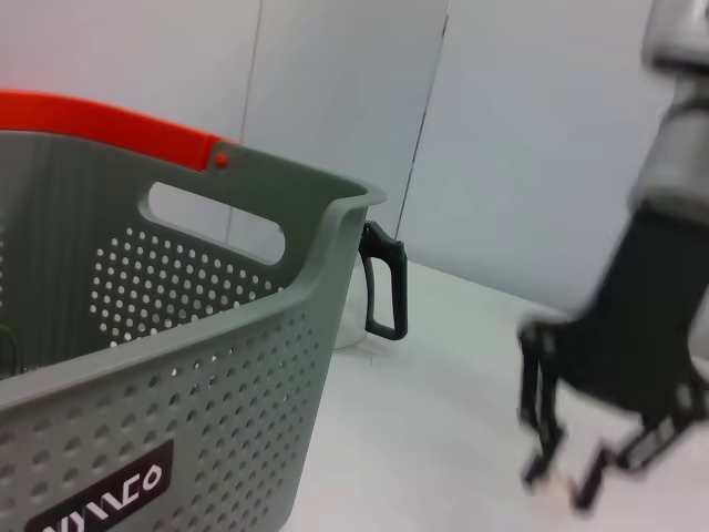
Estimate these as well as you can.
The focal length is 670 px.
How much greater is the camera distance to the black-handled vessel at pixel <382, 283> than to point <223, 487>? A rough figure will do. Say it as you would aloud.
five hundred thirty millimetres

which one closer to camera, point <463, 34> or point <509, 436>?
point <509, 436>

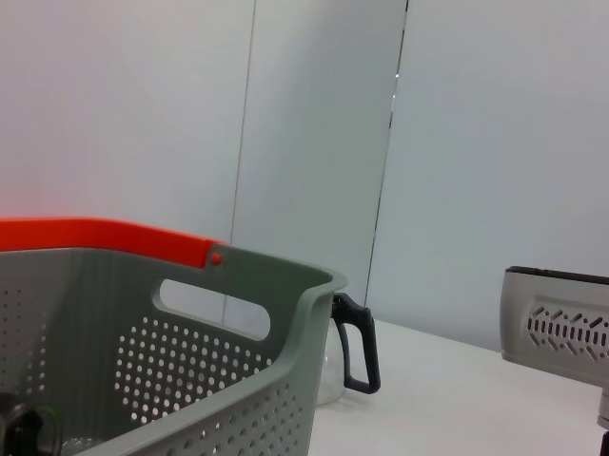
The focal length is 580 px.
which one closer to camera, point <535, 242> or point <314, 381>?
point <314, 381>

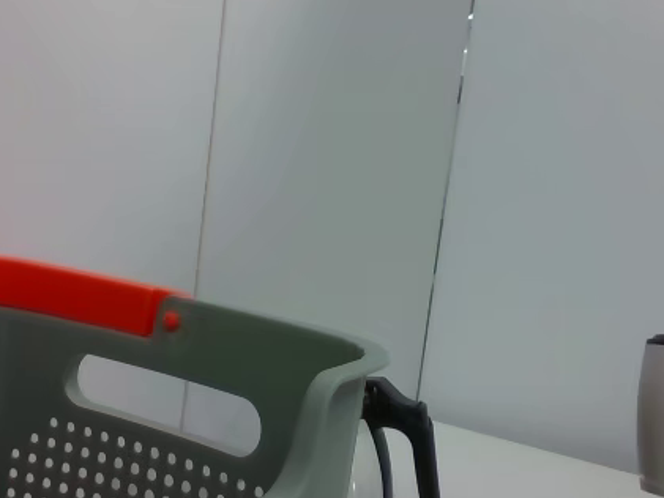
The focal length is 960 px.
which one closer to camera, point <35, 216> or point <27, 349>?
point <27, 349>

